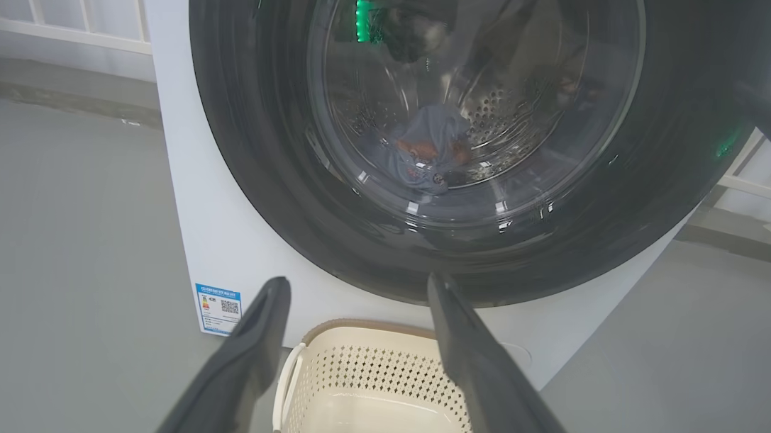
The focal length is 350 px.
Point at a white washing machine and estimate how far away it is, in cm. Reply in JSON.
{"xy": [569, 71], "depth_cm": 30.3}
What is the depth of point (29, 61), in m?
1.103
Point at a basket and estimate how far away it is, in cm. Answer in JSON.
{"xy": [371, 423], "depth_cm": 51.2}
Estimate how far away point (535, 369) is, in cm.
52.7
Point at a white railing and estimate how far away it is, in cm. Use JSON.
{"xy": [125, 46], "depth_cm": 99.9}
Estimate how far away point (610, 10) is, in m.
0.259
